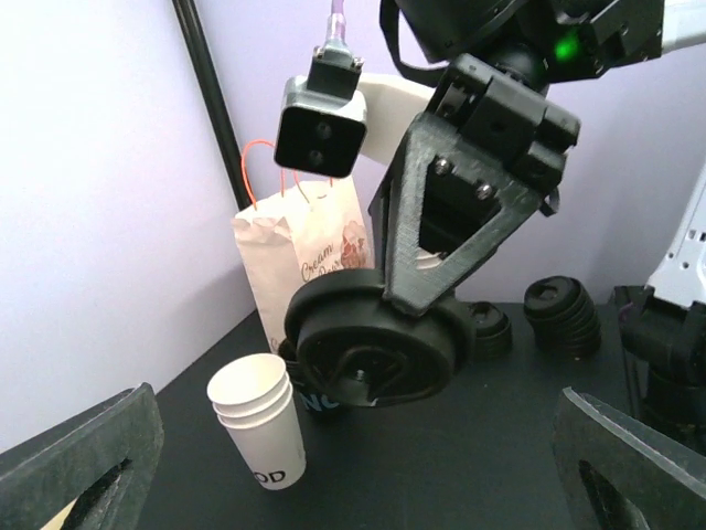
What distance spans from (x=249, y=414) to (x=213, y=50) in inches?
29.91

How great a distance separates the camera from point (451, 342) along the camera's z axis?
17.9 centimetres

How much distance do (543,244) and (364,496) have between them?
54.1 centimetres

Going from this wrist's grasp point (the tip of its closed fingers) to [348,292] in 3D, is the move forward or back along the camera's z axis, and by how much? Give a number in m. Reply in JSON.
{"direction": "forward", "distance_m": 0.077}

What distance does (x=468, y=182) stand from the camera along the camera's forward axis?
0.187 m

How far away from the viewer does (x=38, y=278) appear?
0.617 meters

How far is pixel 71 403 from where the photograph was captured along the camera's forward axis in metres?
0.651

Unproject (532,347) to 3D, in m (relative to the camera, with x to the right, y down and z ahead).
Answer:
(0.266, 0.118, 0.643)

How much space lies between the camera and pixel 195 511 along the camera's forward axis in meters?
0.500

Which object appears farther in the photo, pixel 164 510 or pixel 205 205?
pixel 205 205

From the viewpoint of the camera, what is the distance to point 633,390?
0.523 meters

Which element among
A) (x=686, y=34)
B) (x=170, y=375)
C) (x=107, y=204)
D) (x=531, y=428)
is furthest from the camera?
(x=170, y=375)

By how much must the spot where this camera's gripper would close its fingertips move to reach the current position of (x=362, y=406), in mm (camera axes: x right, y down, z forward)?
(3, 32, 106)

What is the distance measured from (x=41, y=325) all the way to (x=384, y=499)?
0.536 meters

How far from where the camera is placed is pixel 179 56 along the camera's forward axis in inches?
33.48

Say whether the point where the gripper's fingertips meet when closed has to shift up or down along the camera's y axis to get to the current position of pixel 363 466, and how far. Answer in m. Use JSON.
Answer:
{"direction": "down", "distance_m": 0.201}

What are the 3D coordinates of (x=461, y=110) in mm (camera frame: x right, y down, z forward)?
(49, -71, 194)

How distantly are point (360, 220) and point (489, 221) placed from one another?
584 millimetres

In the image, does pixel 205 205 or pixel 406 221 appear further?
pixel 205 205

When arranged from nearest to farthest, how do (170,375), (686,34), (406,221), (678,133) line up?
(406,221) → (686,34) → (678,133) → (170,375)

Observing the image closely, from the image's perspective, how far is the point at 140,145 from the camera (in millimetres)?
770

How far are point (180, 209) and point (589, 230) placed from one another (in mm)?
757

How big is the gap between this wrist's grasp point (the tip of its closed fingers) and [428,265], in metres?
0.093

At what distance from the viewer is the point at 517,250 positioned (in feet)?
2.640

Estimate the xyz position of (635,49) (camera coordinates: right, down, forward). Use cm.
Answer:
(16.3, -12.7, 24.7)

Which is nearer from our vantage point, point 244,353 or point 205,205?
point 244,353

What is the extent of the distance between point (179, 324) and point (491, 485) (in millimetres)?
629
